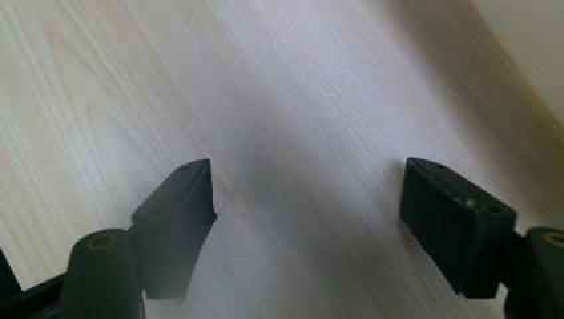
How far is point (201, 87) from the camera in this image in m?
0.121

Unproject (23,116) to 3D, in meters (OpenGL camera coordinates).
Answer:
(-0.118, 0.020, -0.131)

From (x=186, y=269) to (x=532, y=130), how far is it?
124 mm

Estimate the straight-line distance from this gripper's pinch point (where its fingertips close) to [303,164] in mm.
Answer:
5

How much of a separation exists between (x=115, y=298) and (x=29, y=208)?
11.5 cm

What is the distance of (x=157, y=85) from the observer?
0.123 m

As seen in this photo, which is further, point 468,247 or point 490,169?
point 490,169

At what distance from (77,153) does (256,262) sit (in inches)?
3.62

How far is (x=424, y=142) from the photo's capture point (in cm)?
10.8

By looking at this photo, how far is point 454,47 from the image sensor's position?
107mm

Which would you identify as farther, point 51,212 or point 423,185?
point 51,212

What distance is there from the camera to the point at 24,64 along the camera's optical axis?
0.434 feet

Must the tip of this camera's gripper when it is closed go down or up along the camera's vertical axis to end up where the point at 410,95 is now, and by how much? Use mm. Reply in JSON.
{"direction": "up", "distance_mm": 31}

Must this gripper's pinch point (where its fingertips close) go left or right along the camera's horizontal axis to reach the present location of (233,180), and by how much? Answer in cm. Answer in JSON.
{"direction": "left", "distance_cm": 2.8}

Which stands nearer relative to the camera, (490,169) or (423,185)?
(423,185)

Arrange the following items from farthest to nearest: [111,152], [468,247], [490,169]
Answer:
[111,152] > [490,169] > [468,247]

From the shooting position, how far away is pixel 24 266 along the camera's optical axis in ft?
0.417

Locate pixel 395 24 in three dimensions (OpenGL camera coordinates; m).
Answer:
(0.044, 0.052, -0.111)

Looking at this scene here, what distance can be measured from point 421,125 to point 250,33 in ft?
0.252

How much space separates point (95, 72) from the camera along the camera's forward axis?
0.419ft

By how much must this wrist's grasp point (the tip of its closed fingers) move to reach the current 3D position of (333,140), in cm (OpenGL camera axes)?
(1.1, 1.4, 0.0)

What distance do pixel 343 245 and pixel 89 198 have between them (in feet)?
0.360

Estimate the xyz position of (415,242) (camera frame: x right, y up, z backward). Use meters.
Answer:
(0.050, -0.031, -0.107)

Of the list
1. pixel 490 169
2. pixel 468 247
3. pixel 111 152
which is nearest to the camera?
pixel 468 247

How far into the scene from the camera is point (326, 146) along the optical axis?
0.113 m

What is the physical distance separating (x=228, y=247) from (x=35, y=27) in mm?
135

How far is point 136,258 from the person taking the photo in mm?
66
